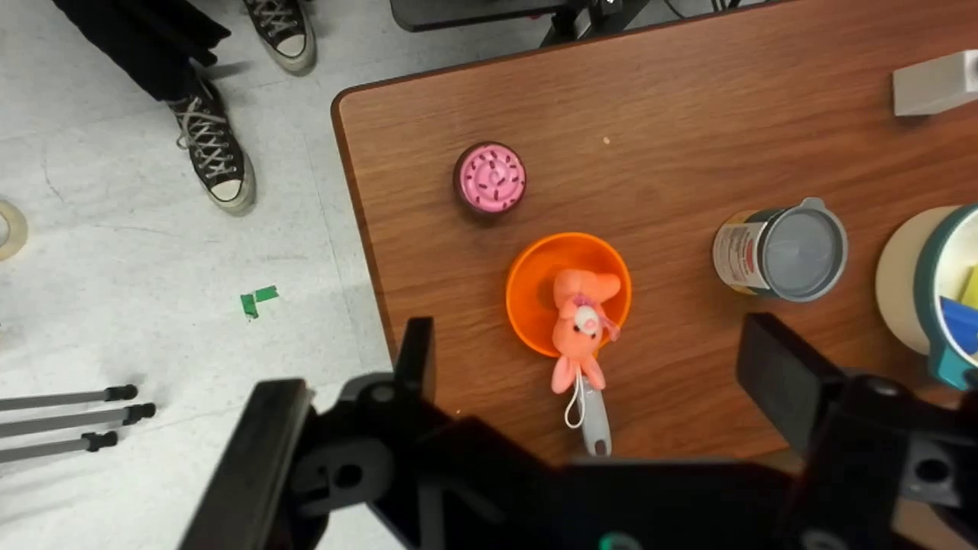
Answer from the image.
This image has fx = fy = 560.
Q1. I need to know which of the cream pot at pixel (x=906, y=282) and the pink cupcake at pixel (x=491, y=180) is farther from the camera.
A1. The cream pot

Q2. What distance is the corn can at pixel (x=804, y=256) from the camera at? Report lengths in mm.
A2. Approximately 382mm

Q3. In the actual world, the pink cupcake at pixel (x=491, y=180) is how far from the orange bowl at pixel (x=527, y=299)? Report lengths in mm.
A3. Approximately 97mm

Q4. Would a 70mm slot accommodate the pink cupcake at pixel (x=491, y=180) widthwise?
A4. Yes

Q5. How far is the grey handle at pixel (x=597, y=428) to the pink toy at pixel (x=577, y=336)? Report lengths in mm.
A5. Approximately 72mm

